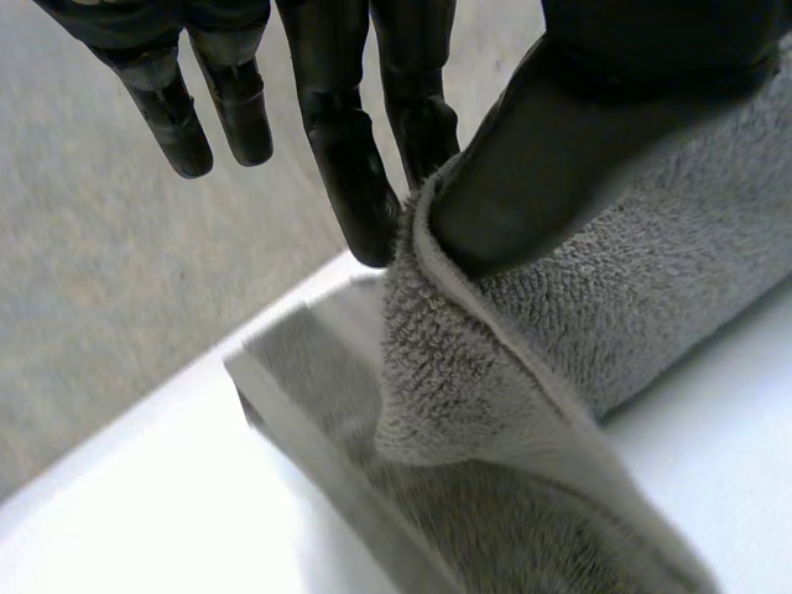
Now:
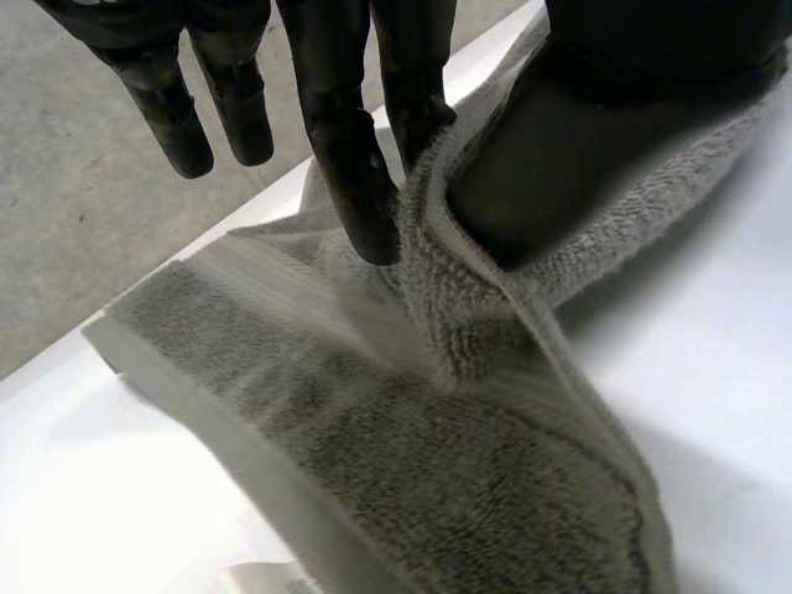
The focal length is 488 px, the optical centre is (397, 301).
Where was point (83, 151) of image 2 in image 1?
[189, 215]
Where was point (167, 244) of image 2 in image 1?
[256, 301]
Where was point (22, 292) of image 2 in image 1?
[125, 345]
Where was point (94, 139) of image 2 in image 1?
[199, 204]
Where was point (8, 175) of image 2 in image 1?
[124, 237]
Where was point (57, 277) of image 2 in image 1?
[156, 332]
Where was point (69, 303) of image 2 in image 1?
[165, 357]
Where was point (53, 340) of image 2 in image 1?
[147, 392]
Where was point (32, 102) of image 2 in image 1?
[151, 172]
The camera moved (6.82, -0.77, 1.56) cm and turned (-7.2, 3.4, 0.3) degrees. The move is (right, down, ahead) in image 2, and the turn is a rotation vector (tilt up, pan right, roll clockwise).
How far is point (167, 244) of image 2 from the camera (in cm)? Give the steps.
Same point in image 1: (256, 301)
Lens distortion: small
With the camera's turn undone = (256, 301) rotated by (7.2, -3.4, -0.3) degrees = (223, 240)
Shift in x = 223 - 167 = 56 px
Pixels from centre = 223 - 397 = -174 px
Depth = (focal length · move right - pixels from centre · move ahead) / shift = (488 · 6.82 - (-174) · 1.56) / 56 = (3328.16 - (-271.44)) / 56 = 3599.6 / 56 = 64.3 cm
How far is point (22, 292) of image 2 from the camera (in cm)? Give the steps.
Same point in image 1: (125, 345)
Lens distortion: small
With the camera's turn undone = (125, 345) rotated by (7.2, -3.4, -0.3) degrees = (87, 286)
Shift in x = 87 - 22 = 65 px
Pixels from centre = 87 - 397 = -310 px
Depth = (focal length · move right - pixels from centre · move ahead) / shift = (488 · 6.82 - (-310) · 1.56) / 65 = (3328.16 - (-483.6)) / 65 = 3811.76 / 65 = 58.6 cm
